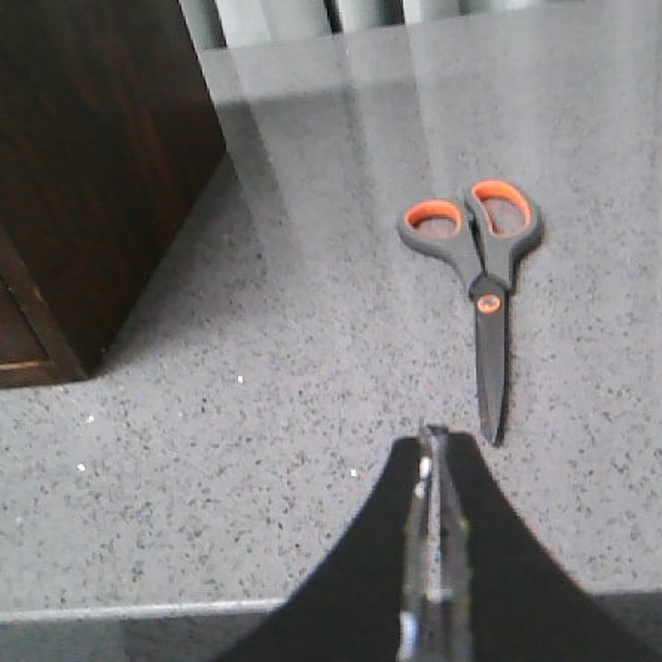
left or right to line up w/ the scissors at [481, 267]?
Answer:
right
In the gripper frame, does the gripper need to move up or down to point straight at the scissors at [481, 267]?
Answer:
down
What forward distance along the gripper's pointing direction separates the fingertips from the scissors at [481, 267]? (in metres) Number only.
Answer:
0.251
